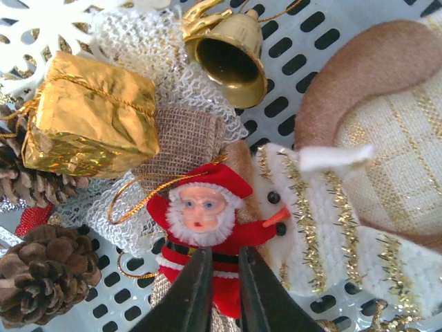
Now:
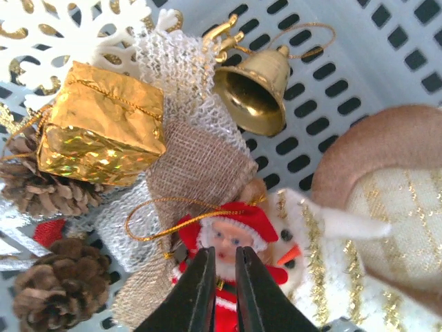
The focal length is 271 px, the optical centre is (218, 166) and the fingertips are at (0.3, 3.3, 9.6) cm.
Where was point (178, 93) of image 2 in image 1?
[153, 70]
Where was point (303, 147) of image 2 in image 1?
[294, 106]
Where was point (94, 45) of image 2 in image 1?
[63, 13]
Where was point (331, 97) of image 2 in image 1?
[321, 49]
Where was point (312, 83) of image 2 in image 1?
[300, 36]
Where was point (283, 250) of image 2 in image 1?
[271, 213]
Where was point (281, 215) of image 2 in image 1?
[265, 174]
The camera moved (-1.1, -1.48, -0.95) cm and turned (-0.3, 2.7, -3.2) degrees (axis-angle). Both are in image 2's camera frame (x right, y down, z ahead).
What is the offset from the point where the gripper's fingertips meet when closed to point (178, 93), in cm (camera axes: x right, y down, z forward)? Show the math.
Match in image 1: (153, 70)
Lens distortion: small
Corrected for the turn = (153, 70) rotated by (0.3, -2.7, 3.2) degrees = (145, 63)
Parallax in x = 145 − 178 = -33 px
Pixels from centre = 145 − 218 = -73 px
Depth = (focal length × move right − pixels from centre × move ahead) ÷ parallax = (271 × (-1.1) − (-73) × (-0.95)) ÷ (-33) = (-298.1 − 69.35) ÷ (-33) = -367.45 ÷ (-33) = 11.1 cm
Right of the camera = (x − centre x) × depth ÷ focal length = (178 − 218) × 11.1 ÷ 271 = -1.6 cm
Down from the camera = (y − centre y) × depth ÷ focal length = (93 − 166) × 11.1 ÷ 271 = -3.0 cm
Offset = (right, down, depth) − fingertips = (-1.6, -3.0, 11.1) − (0.3, 3.3, 9.6) = (-1.9, -6.3, 1.5) cm
Between the fingers? no
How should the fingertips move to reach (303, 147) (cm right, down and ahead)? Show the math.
Match in image 1: (294, 106)
Lens distortion: small
Corrected for the turn = (294, 106) rotated by (0.3, -2.7, 3.2) degrees = (284, 109)
Parallax in y = 109 − 147 = -38 px
Pixels from centre = 109 − 166 = -57 px
Depth = (focal length × move down − pixels from centre × move ahead) ÷ parallax = (271 × (-1.48) − (-57) × (-0.95)) ÷ (-38) = (-401.08 − 54.15) ÷ (-38) = -455.23 ÷ (-38) = 12.0 cm
Right of the camera = (x − centre x) × depth ÷ focal length = (303 − 218) × 12.0 ÷ 271 = 3.8 cm
Down from the camera = (y − centre y) × depth ÷ focal length = (147 − 166) × 12.0 ÷ 271 = -0.8 cm
Offset = (right, down, depth) − fingertips = (3.8, -0.8, 12.0) − (0.3, 3.3, 9.6) = (3.5, -4.1, 2.4) cm
Between the fingers? no
